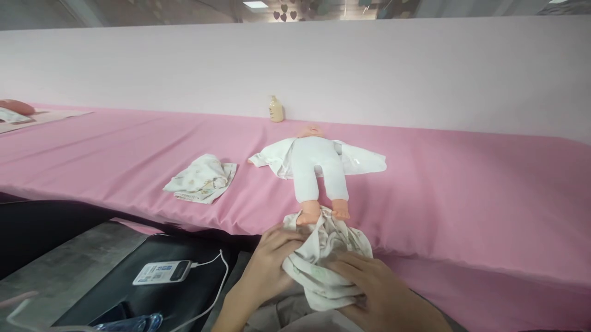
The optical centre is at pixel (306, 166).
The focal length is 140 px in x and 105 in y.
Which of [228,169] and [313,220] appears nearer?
[313,220]

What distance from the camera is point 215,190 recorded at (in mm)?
393

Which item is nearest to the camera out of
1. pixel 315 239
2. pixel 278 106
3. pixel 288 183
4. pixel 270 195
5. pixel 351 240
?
pixel 315 239

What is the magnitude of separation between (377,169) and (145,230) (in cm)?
134.5

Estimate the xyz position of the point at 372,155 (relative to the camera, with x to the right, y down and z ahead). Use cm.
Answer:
(23.9, -5.5, 52.2)

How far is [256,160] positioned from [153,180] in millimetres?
319

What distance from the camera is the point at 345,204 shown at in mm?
335

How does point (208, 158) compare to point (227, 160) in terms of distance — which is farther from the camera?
point (227, 160)

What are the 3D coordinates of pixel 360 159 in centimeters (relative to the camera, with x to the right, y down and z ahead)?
(18.9, -3.3, 50.2)

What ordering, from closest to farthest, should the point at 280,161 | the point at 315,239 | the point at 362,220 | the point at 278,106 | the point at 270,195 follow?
the point at 315,239 → the point at 362,220 → the point at 270,195 → the point at 280,161 → the point at 278,106

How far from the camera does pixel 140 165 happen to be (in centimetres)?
51.6

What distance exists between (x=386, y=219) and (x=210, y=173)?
0.477 m

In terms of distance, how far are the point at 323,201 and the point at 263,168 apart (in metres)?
0.251

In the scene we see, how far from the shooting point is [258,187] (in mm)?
420

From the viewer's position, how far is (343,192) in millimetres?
359

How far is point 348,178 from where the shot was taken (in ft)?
1.585

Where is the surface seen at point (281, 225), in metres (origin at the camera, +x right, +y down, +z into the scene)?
(-0.049, 0.147, 0.275)

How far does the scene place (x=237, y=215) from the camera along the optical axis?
34.2 cm

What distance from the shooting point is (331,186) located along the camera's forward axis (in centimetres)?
36.9

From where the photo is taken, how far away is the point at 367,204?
1.231 ft

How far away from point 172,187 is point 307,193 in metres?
0.346

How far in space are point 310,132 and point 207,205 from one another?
0.433 metres

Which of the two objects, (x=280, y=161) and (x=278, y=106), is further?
(x=278, y=106)
